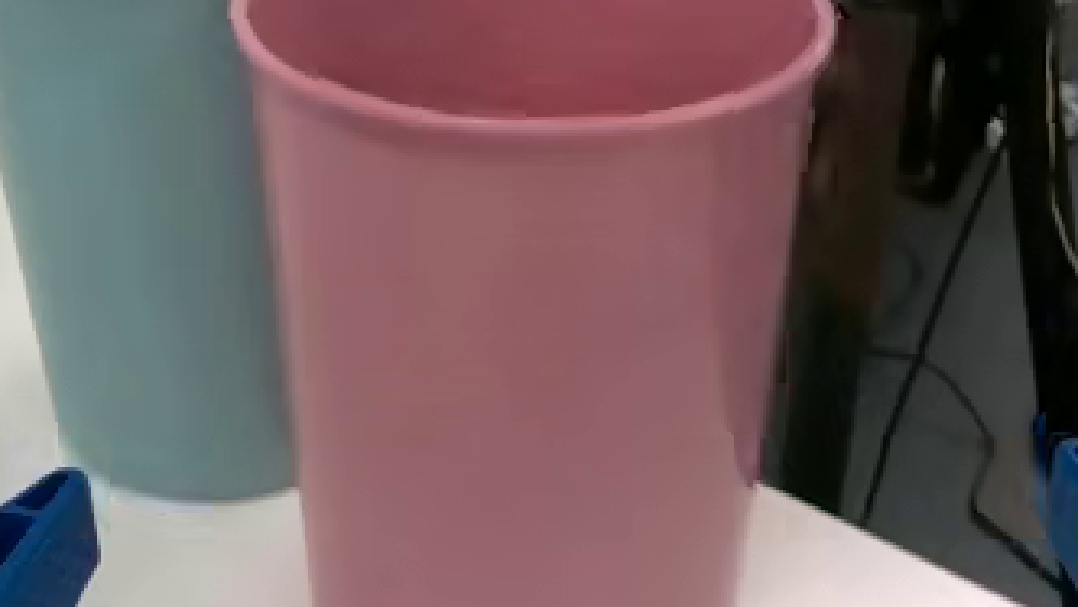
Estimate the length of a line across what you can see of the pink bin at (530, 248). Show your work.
Actual size: about 13.8 cm
Edge pixels: (287, 361), (780, 293)
Size in pixels = sqrt((780 - 287)^2 + (361 - 293)^2) = 498 px
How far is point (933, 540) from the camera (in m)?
1.615
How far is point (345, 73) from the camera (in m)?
0.414
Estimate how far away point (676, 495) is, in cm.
35.2
